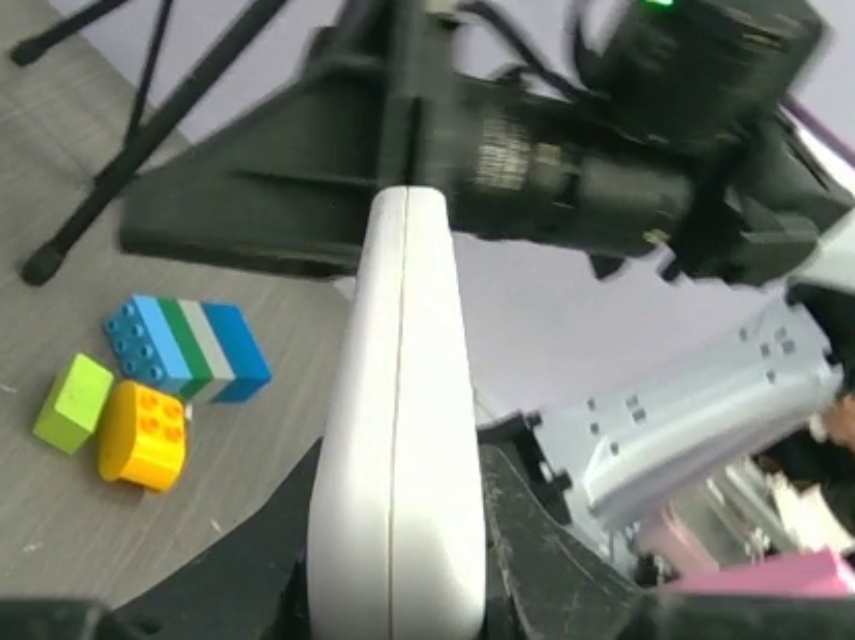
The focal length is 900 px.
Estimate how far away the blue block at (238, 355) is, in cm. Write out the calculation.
Actual span ≈ 7.1 cm
Endpoints: (232, 306), (245, 400)
Apparent span = √((245 − 232)² + (400 − 306)²) = 95 px
Depth = focal length × actual span ÷ apparent span = 900 × 7.1 ÷ 95 = 67.3 cm
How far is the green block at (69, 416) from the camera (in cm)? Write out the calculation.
Actual span ≈ 5.4 cm
Endpoints: (55, 447), (95, 361)
Apparent span = √((95 − 55)² + (447 − 361)²) = 95 px
Depth = focal length × actual span ÷ apparent span = 900 × 5.4 ÷ 95 = 51.2 cm
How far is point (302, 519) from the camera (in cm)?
10.3
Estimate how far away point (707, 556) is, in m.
1.023
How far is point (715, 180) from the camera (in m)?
0.350
